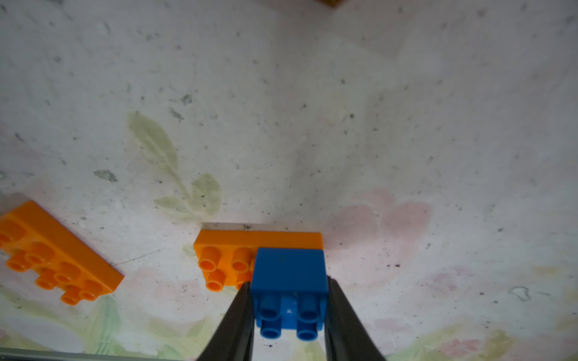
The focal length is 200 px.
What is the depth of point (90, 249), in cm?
11.9
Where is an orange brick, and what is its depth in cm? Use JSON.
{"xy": [75, 260], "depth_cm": 11.2}
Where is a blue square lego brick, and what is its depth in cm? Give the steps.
Location: (290, 288)
Endpoints: (251, 292), (327, 295)
Size in the image = √((327 − 251)² + (295 − 292)²) = 76 px
True size ≈ 3.1 cm
Depth = focal length × true size ÷ size in the image = 200 × 3.1 ÷ 76 = 8.2 cm
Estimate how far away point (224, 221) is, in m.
0.103
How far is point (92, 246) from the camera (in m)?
0.119
